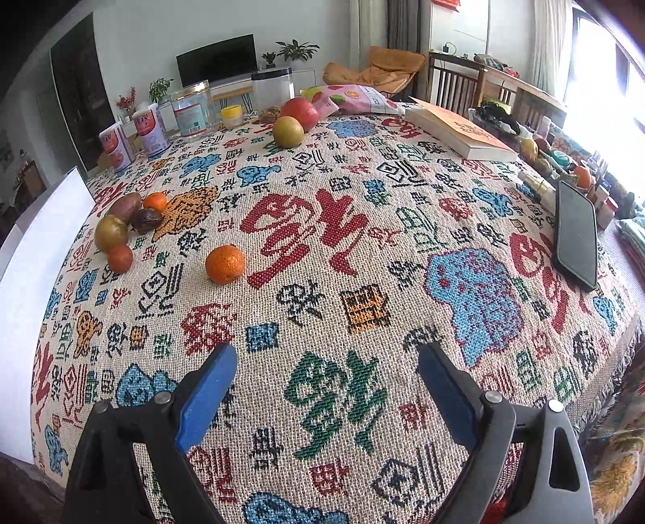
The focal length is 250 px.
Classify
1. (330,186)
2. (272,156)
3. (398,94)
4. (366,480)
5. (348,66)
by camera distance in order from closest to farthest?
(366,480), (330,186), (272,156), (398,94), (348,66)

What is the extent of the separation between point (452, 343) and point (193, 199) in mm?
317

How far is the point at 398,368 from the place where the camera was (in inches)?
5.70

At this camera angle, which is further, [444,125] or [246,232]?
[444,125]

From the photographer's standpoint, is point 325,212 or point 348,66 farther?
point 348,66

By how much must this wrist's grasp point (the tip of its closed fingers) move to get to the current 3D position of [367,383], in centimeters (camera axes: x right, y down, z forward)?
(2.4, 2.9, 1.2)

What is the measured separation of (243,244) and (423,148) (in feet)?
1.007

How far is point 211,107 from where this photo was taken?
39.3cm

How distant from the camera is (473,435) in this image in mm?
56

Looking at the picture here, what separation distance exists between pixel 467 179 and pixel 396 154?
0.352ft

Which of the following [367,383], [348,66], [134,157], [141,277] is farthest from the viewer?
[348,66]

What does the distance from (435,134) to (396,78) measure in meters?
1.500

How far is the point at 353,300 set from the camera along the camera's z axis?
17.8cm

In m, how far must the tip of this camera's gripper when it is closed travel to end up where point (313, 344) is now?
0.032

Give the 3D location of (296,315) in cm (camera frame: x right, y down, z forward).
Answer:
(-2.0, 2.7, 17.3)

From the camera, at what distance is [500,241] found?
0.208 metres

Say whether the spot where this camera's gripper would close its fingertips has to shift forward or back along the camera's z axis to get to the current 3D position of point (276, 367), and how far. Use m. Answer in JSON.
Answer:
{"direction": "forward", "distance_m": 0.020}

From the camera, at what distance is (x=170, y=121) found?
1958 mm

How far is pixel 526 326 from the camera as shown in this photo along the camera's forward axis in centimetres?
15.2

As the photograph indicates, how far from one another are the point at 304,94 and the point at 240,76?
97.35 inches

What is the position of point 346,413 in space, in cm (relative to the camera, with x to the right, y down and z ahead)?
(1.2, 8.0, 13.1)

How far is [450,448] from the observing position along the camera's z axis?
11.0 cm

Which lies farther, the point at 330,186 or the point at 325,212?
the point at 330,186

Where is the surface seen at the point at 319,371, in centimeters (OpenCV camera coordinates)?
(-0.4, 5.9, 14.8)

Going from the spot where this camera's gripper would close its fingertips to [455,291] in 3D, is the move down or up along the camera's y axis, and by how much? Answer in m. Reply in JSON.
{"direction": "up", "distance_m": 0.026}

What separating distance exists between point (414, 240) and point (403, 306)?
0.070 metres

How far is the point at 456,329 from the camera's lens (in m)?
0.157
